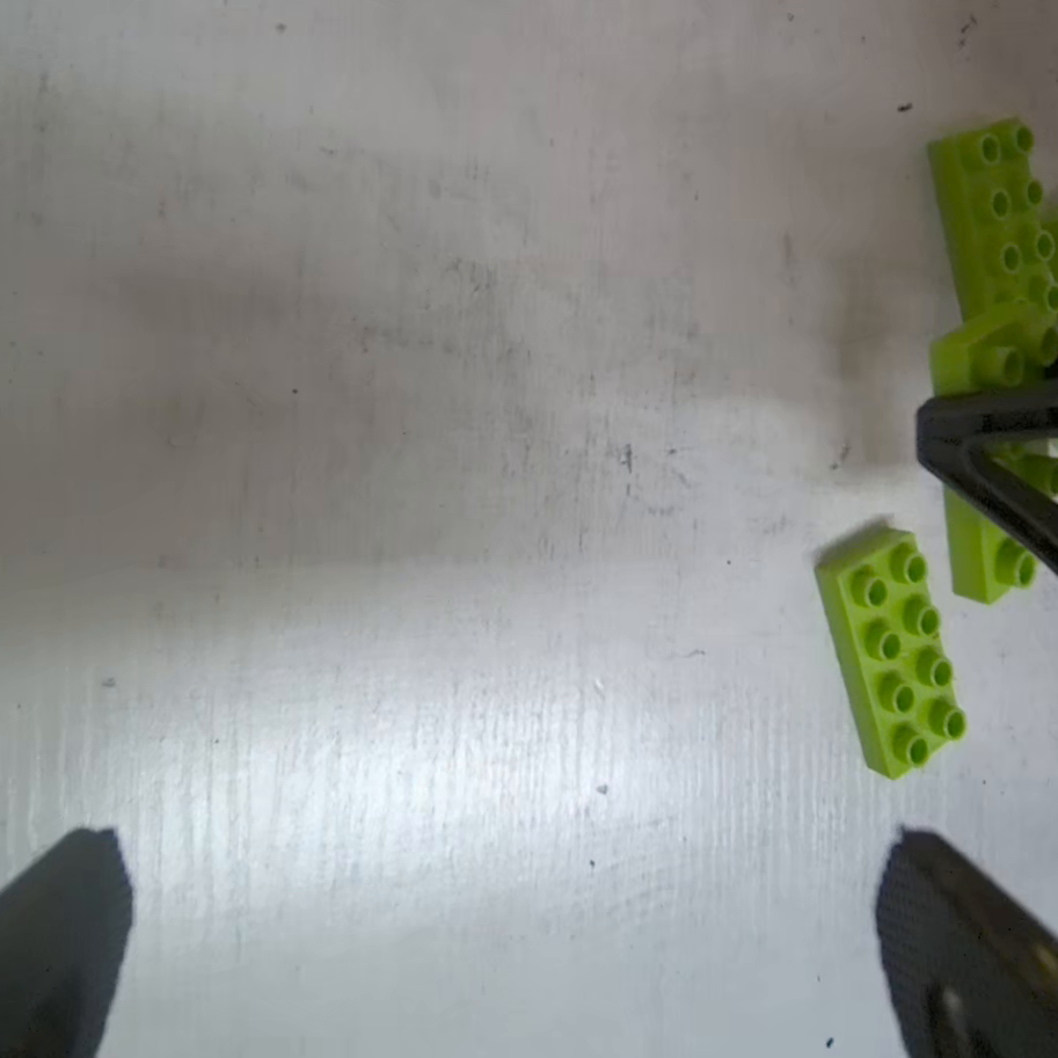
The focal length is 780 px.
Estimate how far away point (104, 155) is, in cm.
16.3
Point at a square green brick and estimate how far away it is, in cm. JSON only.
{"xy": [984, 181], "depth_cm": 24.3}
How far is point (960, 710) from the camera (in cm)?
23.5
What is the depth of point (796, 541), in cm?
22.9
